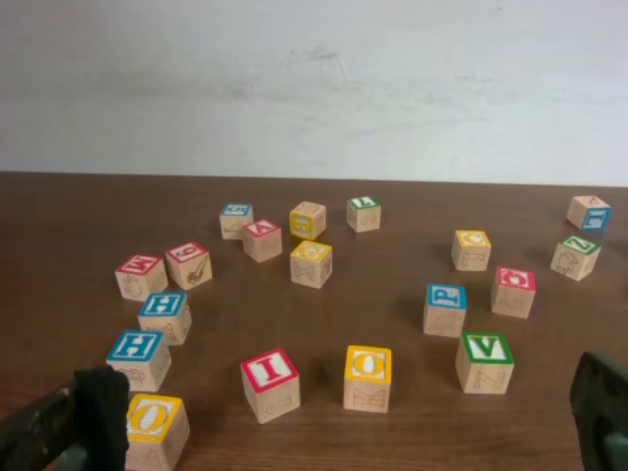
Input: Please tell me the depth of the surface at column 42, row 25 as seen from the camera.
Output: 586 mm
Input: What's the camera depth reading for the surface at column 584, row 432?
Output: 84 mm
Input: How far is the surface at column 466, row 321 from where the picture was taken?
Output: 361 mm
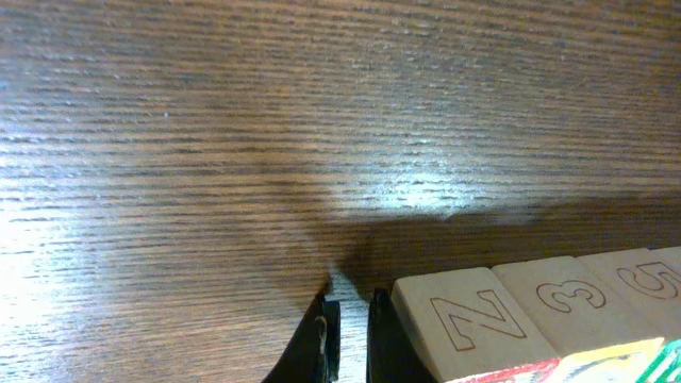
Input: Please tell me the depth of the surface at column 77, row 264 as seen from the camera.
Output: 74 mm
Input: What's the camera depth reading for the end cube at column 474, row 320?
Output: 82 mm
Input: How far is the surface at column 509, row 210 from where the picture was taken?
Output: 93 mm
